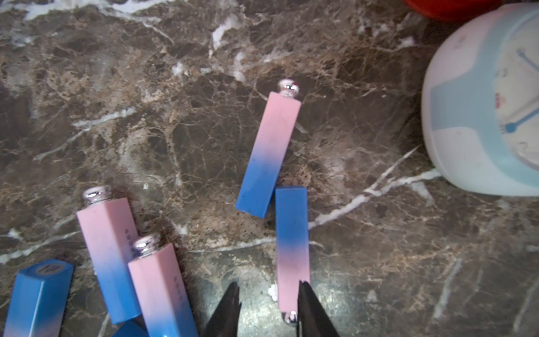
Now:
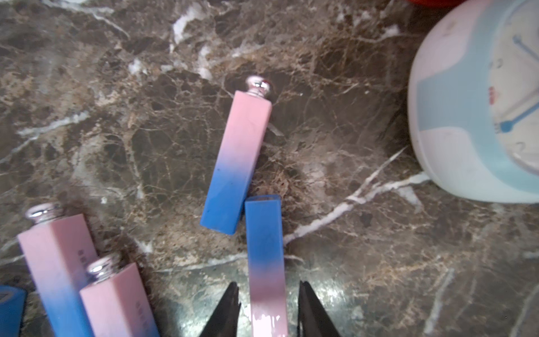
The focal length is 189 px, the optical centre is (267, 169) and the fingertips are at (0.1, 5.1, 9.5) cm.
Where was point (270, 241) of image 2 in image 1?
[297, 226]
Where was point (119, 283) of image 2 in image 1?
[161, 258]
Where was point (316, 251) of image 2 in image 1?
[335, 238]
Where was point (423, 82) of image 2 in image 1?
[436, 88]
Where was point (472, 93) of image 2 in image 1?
[480, 98]
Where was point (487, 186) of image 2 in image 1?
[493, 180]
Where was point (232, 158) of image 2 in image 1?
[266, 150]
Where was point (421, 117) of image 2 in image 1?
[434, 118]
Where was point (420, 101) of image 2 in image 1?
[433, 104]
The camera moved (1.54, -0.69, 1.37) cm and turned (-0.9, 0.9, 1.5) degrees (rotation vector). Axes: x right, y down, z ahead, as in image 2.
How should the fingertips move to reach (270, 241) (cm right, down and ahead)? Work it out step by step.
Match in image 1: (297, 226)
Lens distortion: small
Corrected for the turn = (297, 226) rotated by (0.9, -0.9, -1.5) degrees = (295, 222)
Parallax in x = 295 - 270 = 25 px
Pixels from centre = 295 - 267 = 28 px
Depth = (focal length · move right - pixels from centre · move ahead) / parallax = (189 · 1.54 - 28 · 1.37) / 25 = (291.06 - 38.36) / 25 = 252.7 / 25 = 10.1 cm
Right of the camera ≈ 0.2 cm
Down from the camera ≈ 3.6 cm
From the fingertips = (right, down, depth) - fingertips = (0.2, 3.6, 10.1) - (0.1, 5.1, 9.5) = (0.1, -1.5, 0.6) cm
Would the fingertips close on that exact spot? maybe
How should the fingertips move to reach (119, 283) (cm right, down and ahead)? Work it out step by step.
Match in image 1: (161, 258)
Lens distortion: small
Corrected for the turn = (161, 258) rotated by (0.9, -0.9, -1.5) degrees = (160, 258)
Parallax in x = 160 - 119 = 41 px
Pixels from centre = 160 - 267 = -107 px
Depth = (focal length · move right - pixels from centre · move ahead) / parallax = (189 · 1.54 - (-107) · 1.37) / 41 = (291.06 - (-146.59)) / 41 = 437.65 / 41 = 10.7 cm
Right of the camera ≈ -8.4 cm
Down from the camera ≈ 6.1 cm
From the fingertips = (right, down, depth) - fingertips = (-8.4, 6.1, 10.7) - (0.1, 5.1, 9.5) = (-8.5, 1.0, 1.2) cm
Would the fingertips close on that exact spot? no
